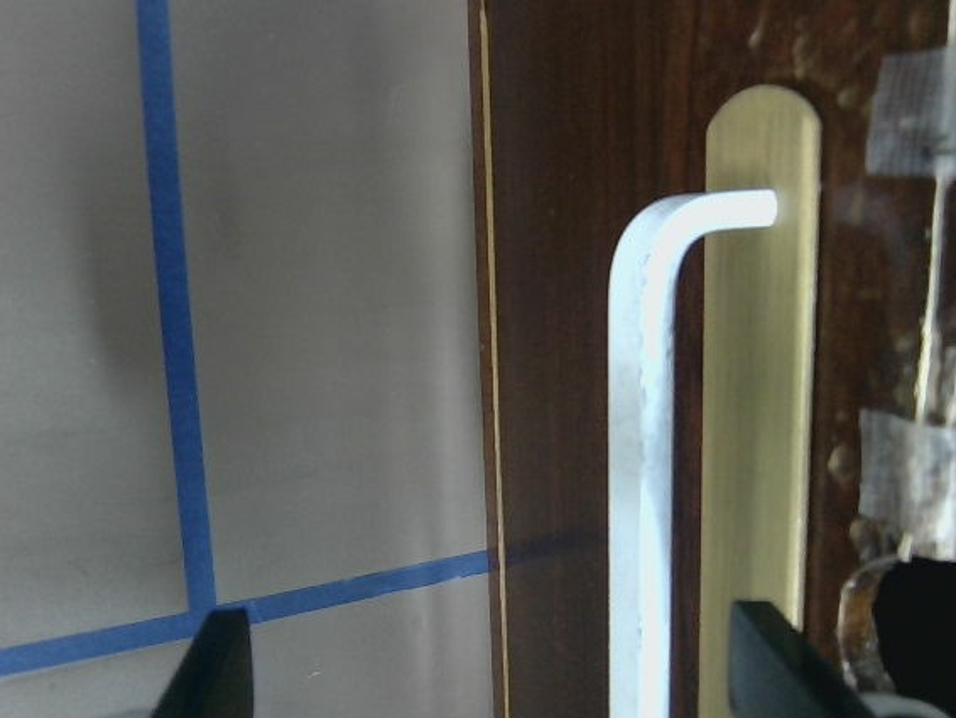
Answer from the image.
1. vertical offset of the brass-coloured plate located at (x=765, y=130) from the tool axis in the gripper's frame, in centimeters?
up by 9.9 centimeters
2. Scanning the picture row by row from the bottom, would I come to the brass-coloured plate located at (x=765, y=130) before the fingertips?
no
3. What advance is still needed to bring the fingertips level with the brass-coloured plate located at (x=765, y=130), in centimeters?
about 0.9 centimeters
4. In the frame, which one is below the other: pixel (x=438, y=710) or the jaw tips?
pixel (x=438, y=710)
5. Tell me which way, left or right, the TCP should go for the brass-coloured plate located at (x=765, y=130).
right
